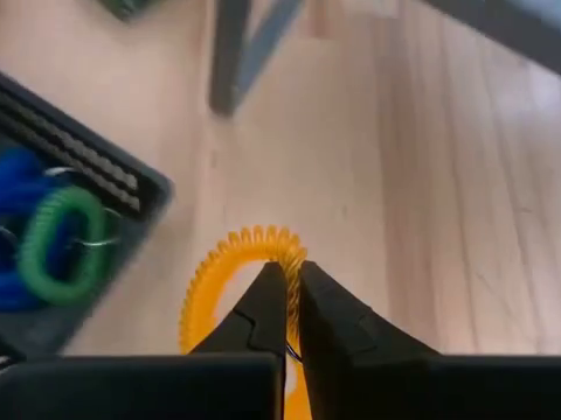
the point at (510, 216) camera range = 25 centimeters.
the point at (54, 231) camera depth = 16 centimeters.
nearer item, the point at (359, 246) vs the point at (482, 89) = The point at (359, 246).
estimated depth of the point at (404, 270) = 22 centimeters.
the point at (244, 69) camera distance = 24 centimeters.
the point at (237, 209) observed depth = 21 centimeters.
the point at (244, 69) to the point at (482, 89) straight line = 16 centimeters.
